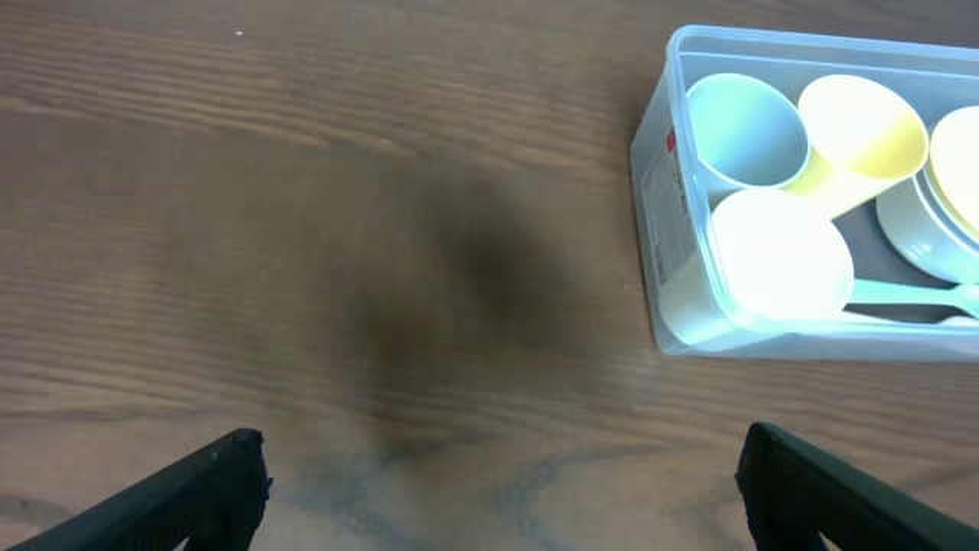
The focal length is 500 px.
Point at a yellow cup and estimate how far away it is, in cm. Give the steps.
Location: (865, 127)
Edge pixels: (850, 209), (870, 82)
Span in pixels = sqrt((870 - 850)^2 + (209 - 82)^2) = 129 px
Real span ≈ 7.6 cm
Depth = focal length * real span / span in pixels = 500 * 7.6 / 129 = 29.5 cm
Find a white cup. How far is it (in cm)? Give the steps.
Location: (780, 245)
Edge pixels: (727, 198), (772, 336)
Span in pixels = sqrt((772 - 727)^2 + (336 - 198)^2) = 145 px
Real span ≈ 7.3 cm
Depth = focal length * real span / span in pixels = 500 * 7.3 / 145 = 25.2 cm
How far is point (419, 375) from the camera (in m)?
0.291
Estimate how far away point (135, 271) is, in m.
0.295
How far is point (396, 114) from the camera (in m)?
0.361
